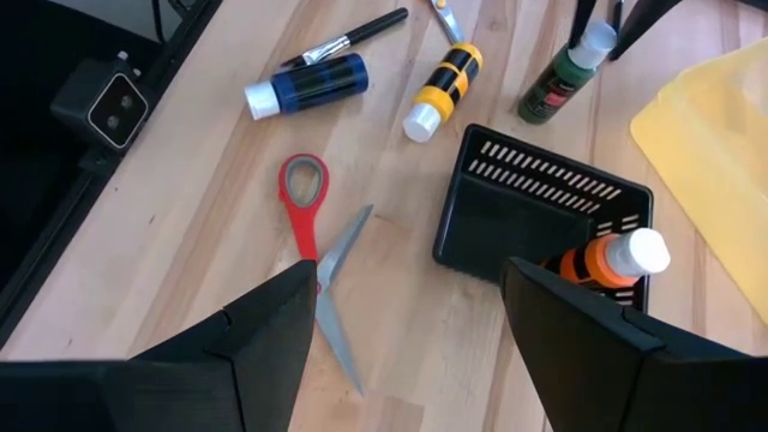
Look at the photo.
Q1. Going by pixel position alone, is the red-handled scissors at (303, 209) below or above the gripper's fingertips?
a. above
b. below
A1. a

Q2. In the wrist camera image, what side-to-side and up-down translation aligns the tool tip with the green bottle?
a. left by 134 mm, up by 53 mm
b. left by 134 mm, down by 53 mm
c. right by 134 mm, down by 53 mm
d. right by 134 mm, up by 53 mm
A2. d

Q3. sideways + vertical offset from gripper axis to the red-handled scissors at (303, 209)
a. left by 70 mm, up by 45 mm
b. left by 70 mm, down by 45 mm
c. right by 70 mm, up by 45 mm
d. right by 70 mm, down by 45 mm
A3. b

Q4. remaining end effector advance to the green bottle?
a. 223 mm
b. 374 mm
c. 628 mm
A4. a

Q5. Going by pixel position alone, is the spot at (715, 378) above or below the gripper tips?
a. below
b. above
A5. a

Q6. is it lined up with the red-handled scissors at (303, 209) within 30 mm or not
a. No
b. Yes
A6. a

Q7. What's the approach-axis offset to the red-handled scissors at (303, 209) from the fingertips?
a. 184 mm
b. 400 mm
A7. a

